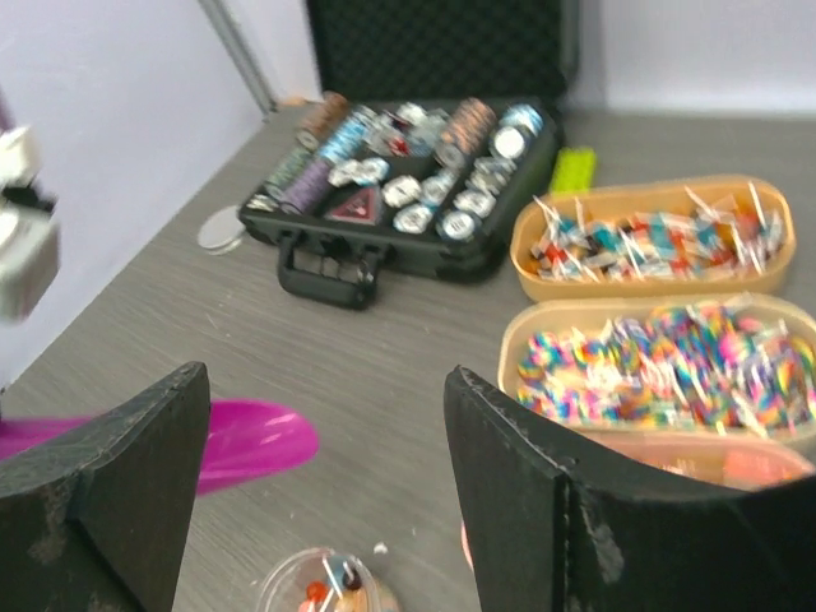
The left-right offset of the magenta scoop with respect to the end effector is 36 millimetres to the left.
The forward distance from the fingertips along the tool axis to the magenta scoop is 52 millimetres.
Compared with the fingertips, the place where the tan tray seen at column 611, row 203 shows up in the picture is higher.
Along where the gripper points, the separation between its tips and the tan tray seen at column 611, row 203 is 294 millimetres.
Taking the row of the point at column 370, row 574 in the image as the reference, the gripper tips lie above it.
